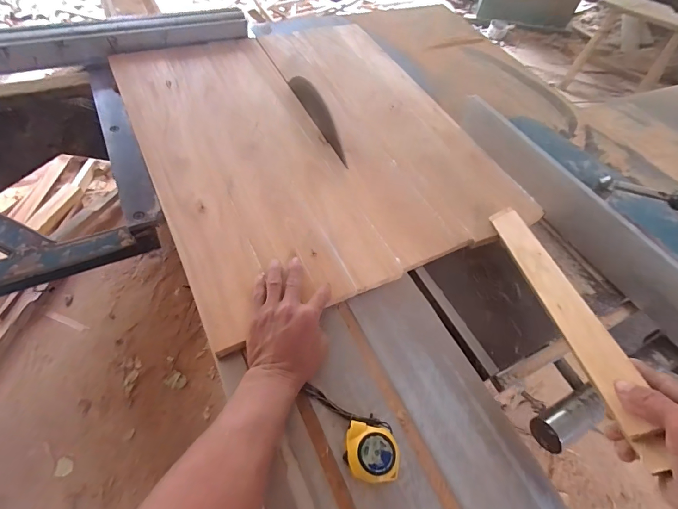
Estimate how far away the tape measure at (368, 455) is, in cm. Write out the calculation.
Edges: (372, 425), (372, 483)
Physical size ≈ 6.5 cm
Size in pixels = 483 - 425 = 58 px
Focal length ≈ 370 px
Distance from the camera = focal length × physical size / size in pixels = 370 × 6.5 / 58 = 41.5 cm
